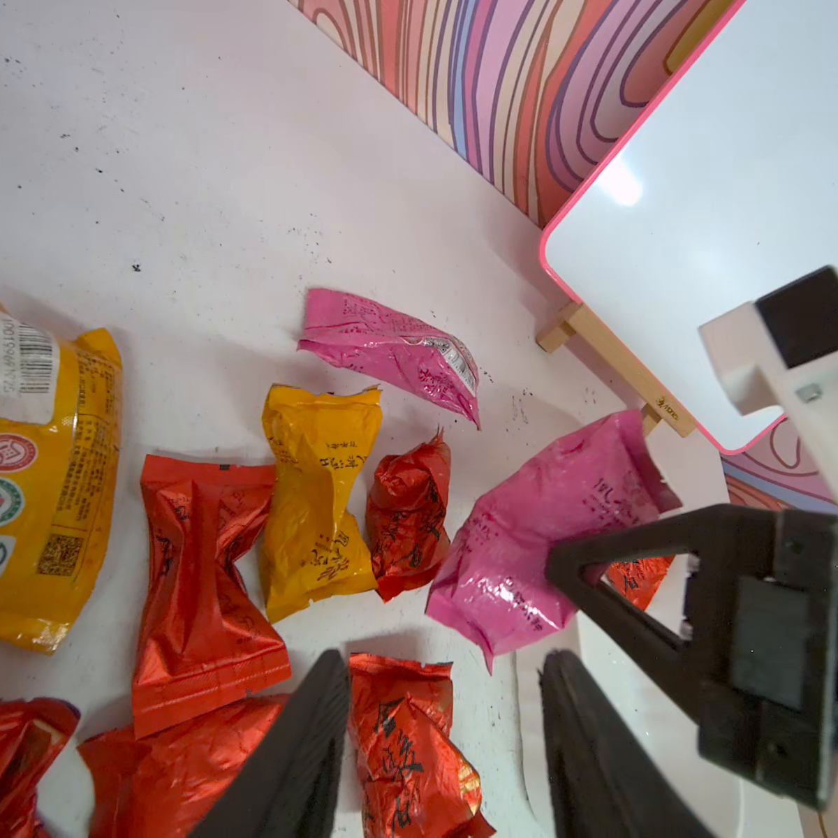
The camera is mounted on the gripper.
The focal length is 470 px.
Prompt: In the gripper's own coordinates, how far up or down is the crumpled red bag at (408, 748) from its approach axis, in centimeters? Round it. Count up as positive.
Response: -13

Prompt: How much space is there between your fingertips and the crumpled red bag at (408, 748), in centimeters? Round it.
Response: 14

